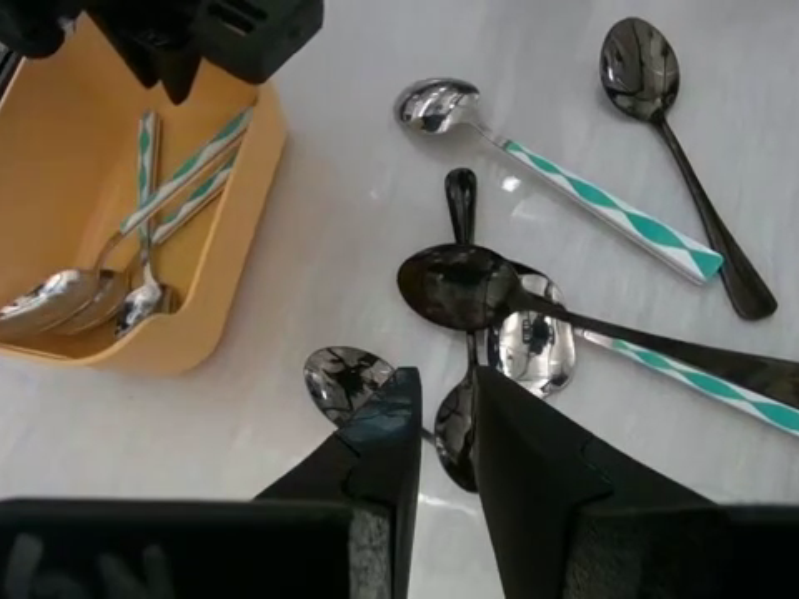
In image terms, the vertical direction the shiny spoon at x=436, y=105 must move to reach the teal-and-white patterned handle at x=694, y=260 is down.
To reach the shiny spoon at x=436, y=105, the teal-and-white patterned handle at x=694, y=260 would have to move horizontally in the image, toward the left.
